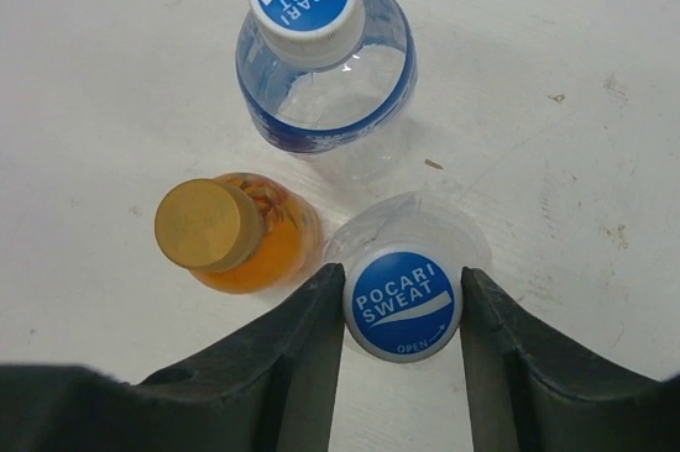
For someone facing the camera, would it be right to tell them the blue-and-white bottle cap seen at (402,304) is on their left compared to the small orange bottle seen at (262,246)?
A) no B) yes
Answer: B)
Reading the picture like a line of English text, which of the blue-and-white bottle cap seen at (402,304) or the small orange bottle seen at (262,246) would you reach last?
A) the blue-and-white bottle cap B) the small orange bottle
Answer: A)
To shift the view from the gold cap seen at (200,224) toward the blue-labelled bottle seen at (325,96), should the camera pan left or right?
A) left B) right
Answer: B)
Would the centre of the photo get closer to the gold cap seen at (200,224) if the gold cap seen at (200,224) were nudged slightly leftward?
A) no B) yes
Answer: A)
